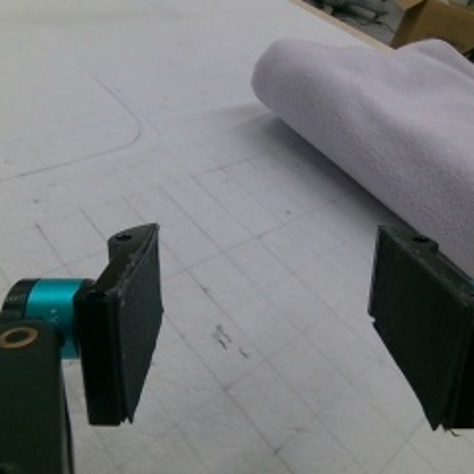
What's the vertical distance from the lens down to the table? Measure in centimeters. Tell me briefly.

The lens's height over the table is 12.8 centimeters.

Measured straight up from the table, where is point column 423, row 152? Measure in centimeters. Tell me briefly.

Relative to the table, the height of point column 423, row 152 is 4.2 centimeters.

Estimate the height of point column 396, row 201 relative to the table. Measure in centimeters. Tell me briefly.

Point column 396, row 201 is 1.8 centimeters above the table.

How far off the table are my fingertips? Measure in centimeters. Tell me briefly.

The fingertips are 4.9 centimeters off the table.

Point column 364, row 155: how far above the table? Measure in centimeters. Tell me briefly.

Relative to the table, the height of point column 364, row 155 is 2.8 centimeters.

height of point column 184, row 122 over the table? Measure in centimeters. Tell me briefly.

Measured up from the table, point column 184, row 122 is at 0.0 centimeters.

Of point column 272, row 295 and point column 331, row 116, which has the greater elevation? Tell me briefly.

The one that's higher is point column 331, row 116.

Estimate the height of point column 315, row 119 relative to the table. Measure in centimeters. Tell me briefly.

Point column 315, row 119 is 2.9 centimeters above the table.

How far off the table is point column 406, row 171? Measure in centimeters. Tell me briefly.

Measured up from the table, point column 406, row 171 is at 3.2 centimeters.

